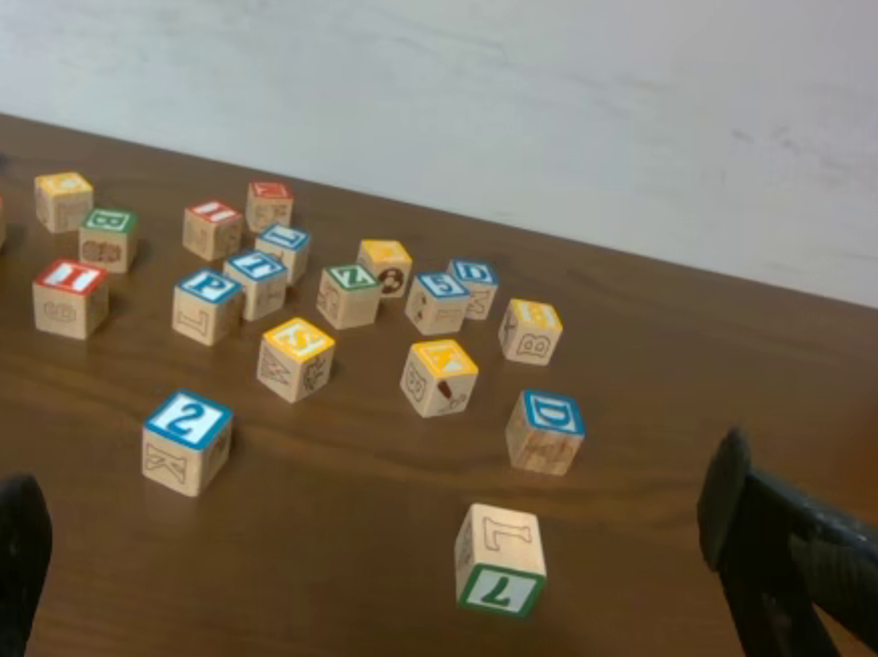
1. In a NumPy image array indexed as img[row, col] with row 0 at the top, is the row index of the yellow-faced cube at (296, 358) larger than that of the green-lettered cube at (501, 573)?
No.
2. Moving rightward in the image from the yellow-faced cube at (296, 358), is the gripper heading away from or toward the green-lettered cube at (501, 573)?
Toward.
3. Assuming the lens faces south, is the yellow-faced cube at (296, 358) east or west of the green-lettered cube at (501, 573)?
East.
